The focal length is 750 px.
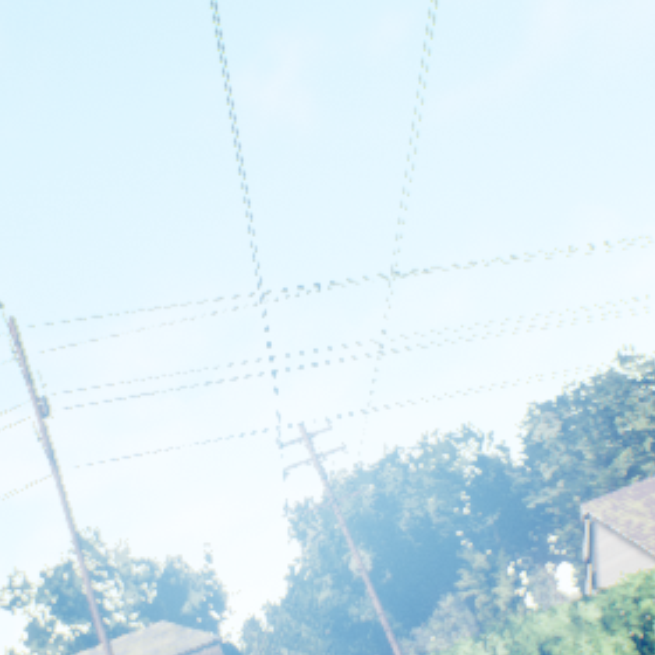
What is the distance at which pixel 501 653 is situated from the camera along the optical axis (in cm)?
2403

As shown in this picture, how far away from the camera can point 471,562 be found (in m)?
48.4

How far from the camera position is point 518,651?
24795 mm

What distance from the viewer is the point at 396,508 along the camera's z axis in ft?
255

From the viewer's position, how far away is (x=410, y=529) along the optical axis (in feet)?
253

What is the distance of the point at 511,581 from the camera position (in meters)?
46.9

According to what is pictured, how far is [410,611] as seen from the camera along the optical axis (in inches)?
2760

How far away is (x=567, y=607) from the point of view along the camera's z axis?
80.9ft

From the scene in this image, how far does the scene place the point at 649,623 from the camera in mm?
24760
